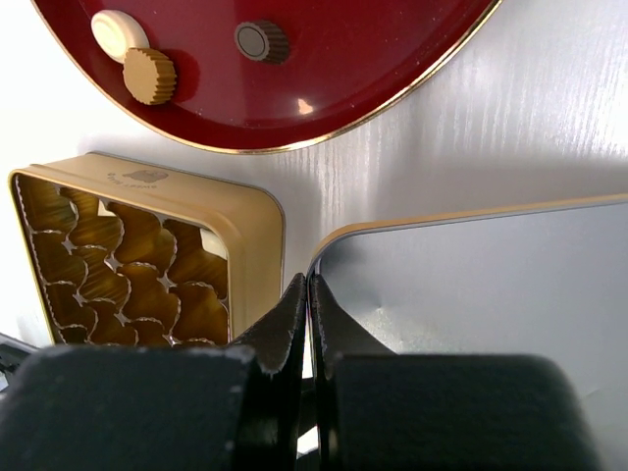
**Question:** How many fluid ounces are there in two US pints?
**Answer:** Two US pints make 32 US fluid ounces.

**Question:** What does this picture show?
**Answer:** A gripper is closing on the edge of a metal lid on a pale tabletop, next to an open tin with a divided tray inside and a plate holding a few small sweet-like pieces.

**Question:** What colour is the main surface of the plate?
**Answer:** The plate is a deep red.

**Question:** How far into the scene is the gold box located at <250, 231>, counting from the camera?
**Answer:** 0.212 m

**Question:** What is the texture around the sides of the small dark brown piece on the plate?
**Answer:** Ridged, with vertical grooves

